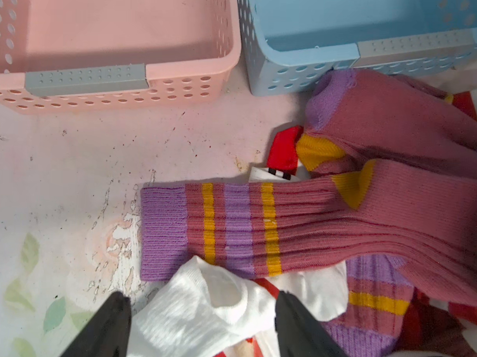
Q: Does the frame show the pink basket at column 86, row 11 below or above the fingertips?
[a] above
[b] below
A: a
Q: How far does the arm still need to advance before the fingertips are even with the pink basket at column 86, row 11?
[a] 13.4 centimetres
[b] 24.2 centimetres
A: b
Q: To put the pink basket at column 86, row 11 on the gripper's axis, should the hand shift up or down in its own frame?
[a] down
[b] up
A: b
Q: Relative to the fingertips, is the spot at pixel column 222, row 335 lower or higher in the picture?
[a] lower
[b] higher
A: a
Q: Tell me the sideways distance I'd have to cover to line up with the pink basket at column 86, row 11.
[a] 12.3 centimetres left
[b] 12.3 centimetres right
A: a
